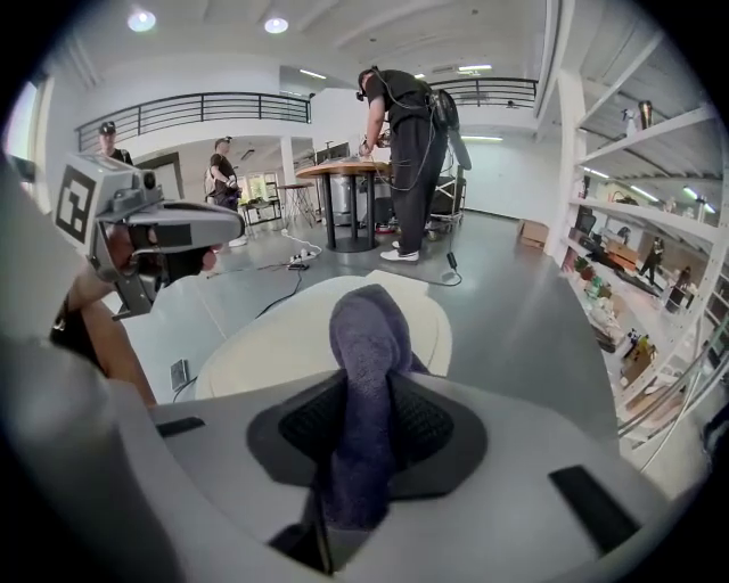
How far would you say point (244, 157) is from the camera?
4.377 meters

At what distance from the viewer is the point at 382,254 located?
139.7cm

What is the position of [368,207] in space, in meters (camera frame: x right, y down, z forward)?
(0.024, -0.713, 1.507)

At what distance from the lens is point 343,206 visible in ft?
8.132

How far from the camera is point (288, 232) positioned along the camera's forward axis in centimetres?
255.1

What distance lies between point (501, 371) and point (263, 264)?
1.802 meters

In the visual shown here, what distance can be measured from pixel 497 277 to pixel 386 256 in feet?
2.856

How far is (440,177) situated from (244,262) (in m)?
2.689

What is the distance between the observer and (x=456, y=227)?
8.257 feet

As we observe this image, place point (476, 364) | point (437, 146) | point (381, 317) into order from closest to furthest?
point (381, 317)
point (476, 364)
point (437, 146)

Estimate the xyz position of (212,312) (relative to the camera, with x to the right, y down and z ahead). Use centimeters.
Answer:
(-93.7, 17.0, 83.5)

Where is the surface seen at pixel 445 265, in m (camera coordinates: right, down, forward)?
(0.630, -0.150, 1.276)

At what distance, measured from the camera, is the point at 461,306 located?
2.772 ft

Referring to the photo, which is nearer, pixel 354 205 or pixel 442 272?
pixel 442 272

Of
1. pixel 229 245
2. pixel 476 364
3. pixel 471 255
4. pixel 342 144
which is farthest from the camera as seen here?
pixel 342 144

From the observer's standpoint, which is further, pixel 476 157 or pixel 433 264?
pixel 476 157

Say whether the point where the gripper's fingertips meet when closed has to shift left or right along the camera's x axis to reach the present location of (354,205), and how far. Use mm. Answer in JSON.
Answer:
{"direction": "left", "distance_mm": 117}

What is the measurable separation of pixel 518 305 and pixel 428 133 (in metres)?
1.135

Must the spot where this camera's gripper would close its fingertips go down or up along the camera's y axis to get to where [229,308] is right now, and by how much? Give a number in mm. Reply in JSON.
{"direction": "down", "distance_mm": 88}

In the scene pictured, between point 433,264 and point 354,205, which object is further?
point 354,205

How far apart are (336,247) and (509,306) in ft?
5.043

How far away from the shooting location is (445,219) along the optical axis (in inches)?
91.10

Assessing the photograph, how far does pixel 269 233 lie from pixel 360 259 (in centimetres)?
212.5

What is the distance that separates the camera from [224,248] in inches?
82.61

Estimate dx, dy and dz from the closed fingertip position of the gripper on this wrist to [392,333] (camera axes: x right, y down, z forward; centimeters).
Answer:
(2.5, -2.1, 0.4)

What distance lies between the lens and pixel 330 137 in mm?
3548

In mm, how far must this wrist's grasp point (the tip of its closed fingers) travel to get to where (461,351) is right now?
670
